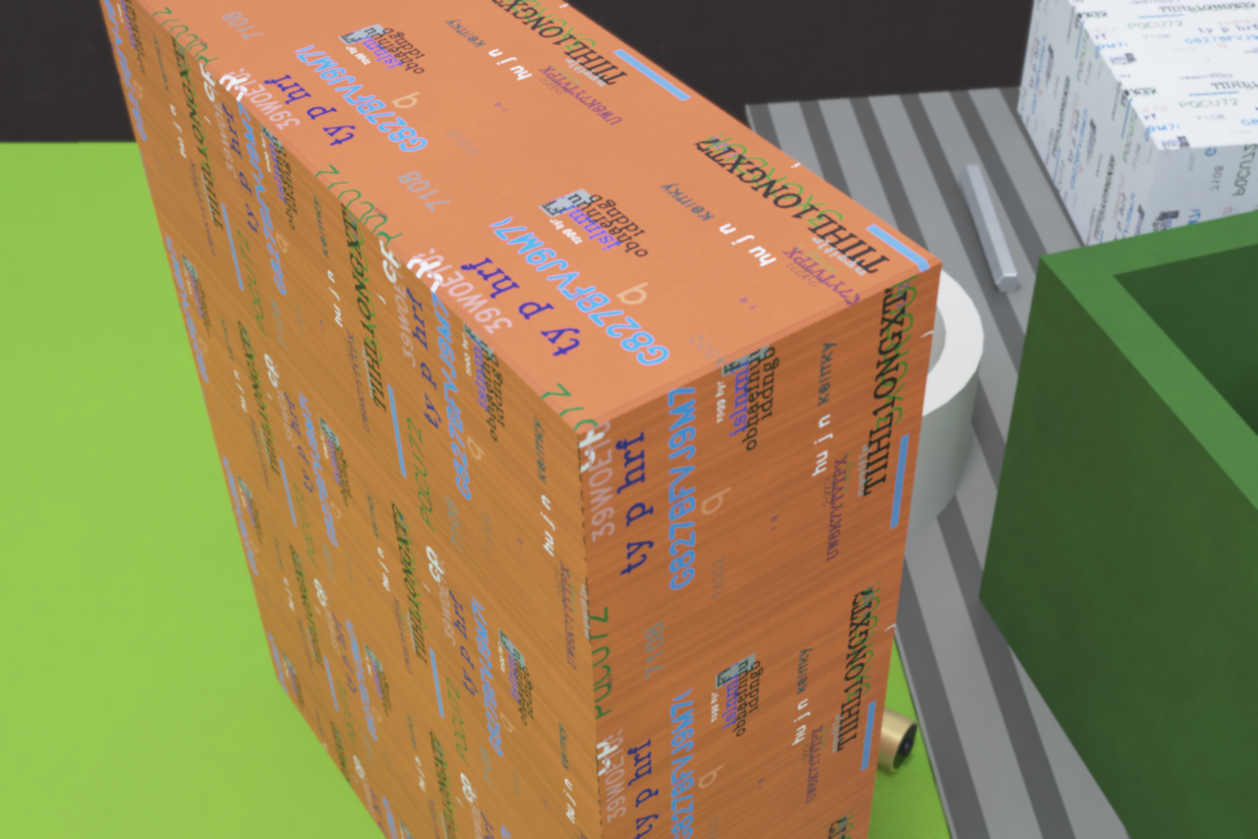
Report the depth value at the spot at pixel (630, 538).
22.0 cm
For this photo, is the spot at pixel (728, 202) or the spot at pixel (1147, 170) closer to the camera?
the spot at pixel (728, 202)
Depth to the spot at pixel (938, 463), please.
47.0 cm
